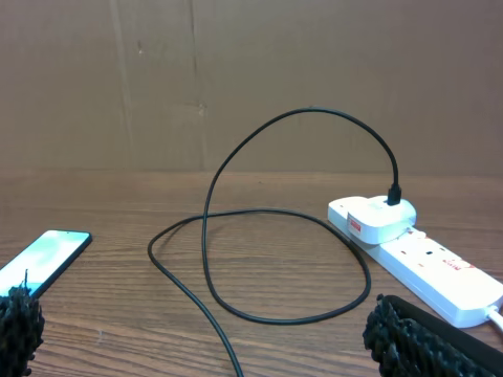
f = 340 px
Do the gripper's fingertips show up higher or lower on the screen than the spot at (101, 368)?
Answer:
Higher.
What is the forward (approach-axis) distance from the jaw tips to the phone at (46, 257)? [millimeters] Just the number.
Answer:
277
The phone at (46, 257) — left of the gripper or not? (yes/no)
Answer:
Yes.
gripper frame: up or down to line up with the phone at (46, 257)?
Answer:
down
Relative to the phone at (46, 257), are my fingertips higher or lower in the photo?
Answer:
Lower.
